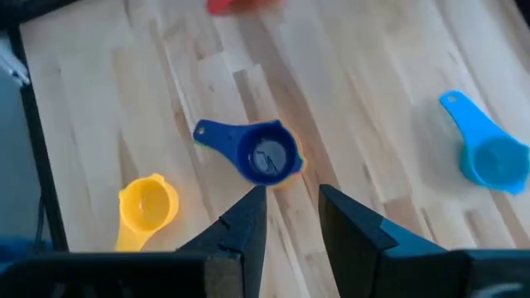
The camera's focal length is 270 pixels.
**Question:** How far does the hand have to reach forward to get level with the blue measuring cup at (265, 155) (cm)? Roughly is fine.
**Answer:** 24 cm

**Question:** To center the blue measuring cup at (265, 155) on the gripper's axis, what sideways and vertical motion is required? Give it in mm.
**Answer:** Left: 18 mm, down: 77 mm

